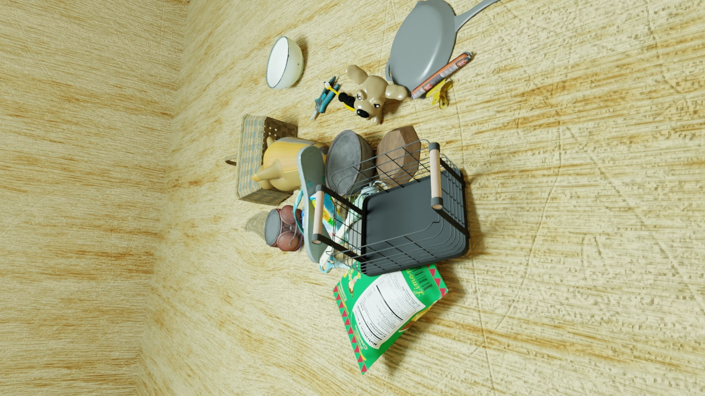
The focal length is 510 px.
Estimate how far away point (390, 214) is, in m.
0.77
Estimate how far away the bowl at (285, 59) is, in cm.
148.5
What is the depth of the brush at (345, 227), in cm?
107.5
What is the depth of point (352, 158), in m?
1.06
